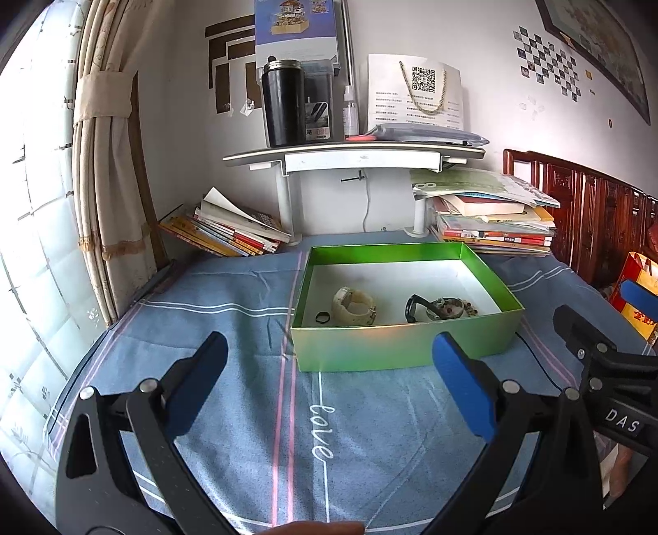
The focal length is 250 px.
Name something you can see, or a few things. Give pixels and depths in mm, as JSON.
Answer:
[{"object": "cloth", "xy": [230, 305], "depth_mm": 402}, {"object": "flask", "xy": [283, 103], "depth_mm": 354}, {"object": "box", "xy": [405, 350], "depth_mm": 258}]

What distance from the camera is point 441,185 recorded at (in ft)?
1.410

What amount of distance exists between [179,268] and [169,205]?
179 mm

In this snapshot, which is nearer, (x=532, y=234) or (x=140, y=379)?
(x=140, y=379)

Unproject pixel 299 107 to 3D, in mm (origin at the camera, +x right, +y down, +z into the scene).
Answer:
(-49, -260, 369)

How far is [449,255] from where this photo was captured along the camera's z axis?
1.386ft

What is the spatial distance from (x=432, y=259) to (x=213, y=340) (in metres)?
0.409

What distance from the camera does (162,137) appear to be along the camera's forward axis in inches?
20.41

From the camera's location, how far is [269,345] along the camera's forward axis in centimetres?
32.9

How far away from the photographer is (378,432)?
205mm

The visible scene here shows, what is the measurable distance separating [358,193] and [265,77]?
0.408m

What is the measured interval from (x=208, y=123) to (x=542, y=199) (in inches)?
33.15

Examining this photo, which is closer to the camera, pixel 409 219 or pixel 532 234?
pixel 532 234

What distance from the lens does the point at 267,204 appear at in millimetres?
675

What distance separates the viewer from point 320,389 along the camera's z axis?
0.261 metres

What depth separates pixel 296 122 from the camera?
37.9cm

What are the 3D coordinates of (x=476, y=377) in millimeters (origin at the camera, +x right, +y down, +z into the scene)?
(52, 41, 71)

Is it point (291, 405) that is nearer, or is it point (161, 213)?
point (291, 405)
